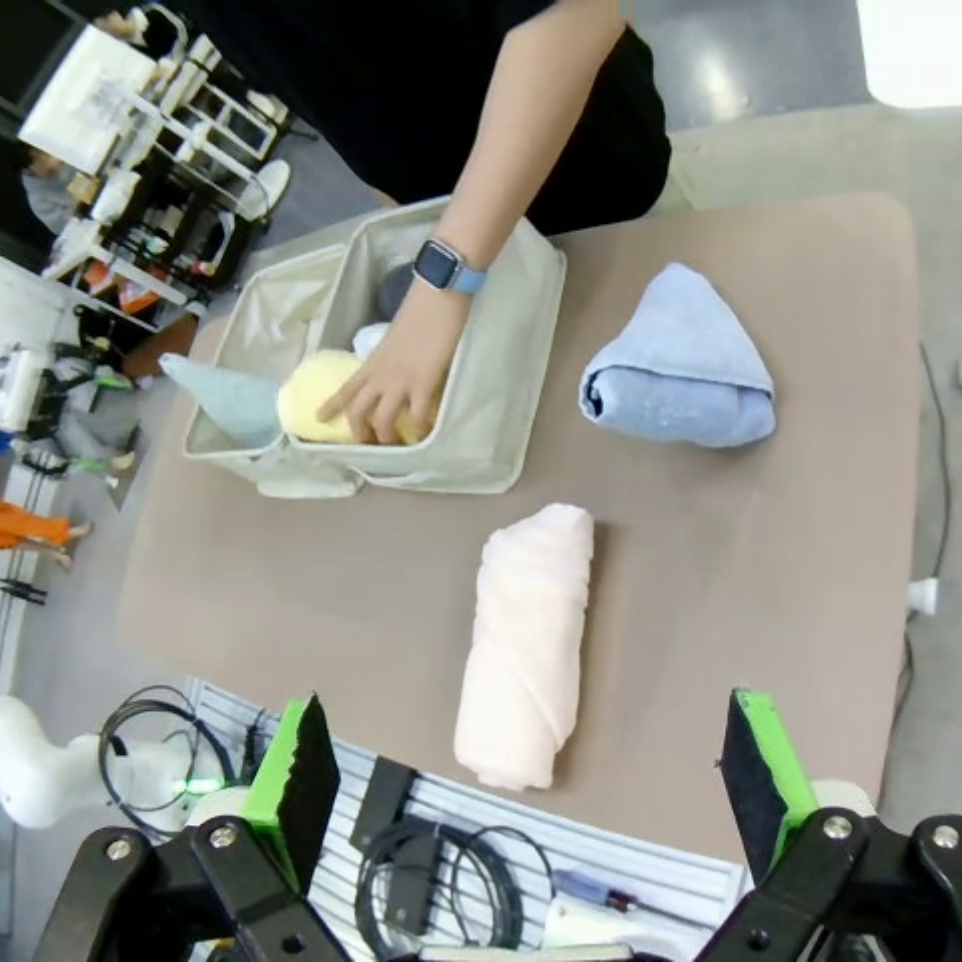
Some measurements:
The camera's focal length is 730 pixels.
Operator: If arms enter from the left and right edges of the photo and the nearer arm always does the grasp, should the left arm take the light blue cone-folded terry towel @ column 684, row 375?
Robot: No
Operator: If x were measured rightward from the left edge, which of the light blue cone-folded terry towel @ column 684, row 375 and the image centre would have the higher x, the centre or the object?
Robot: The object
